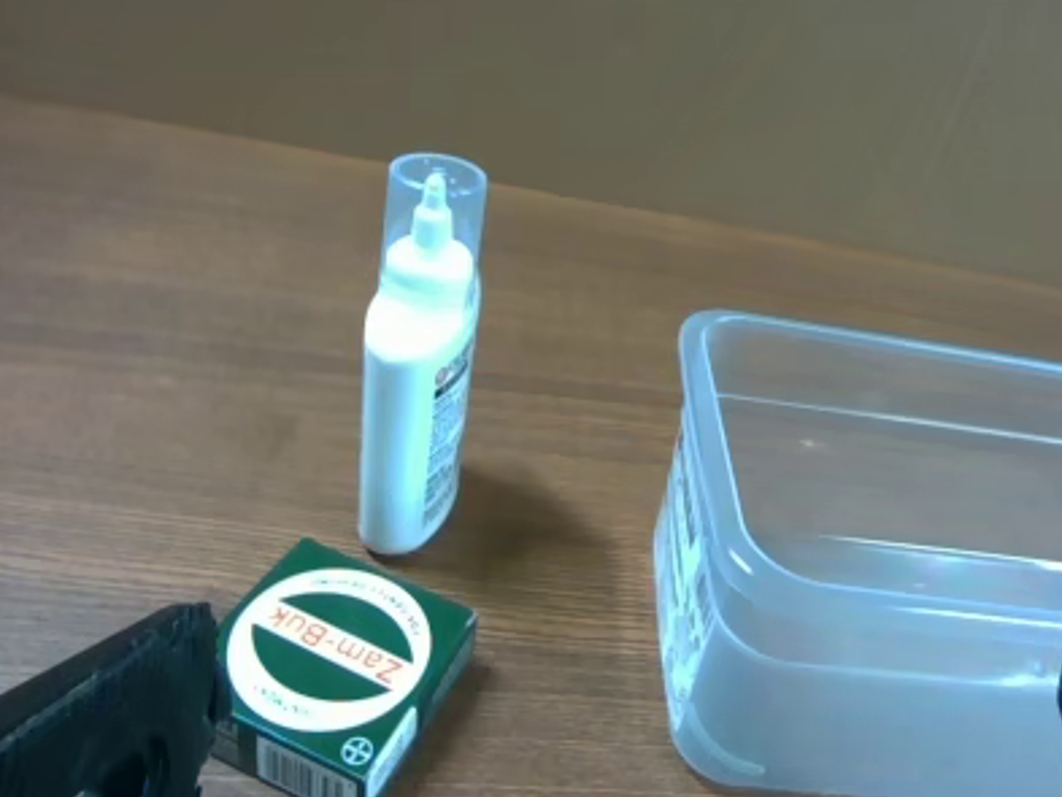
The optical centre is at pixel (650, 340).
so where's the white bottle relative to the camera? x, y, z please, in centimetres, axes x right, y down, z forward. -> (-6.9, -0.5, 26.6)
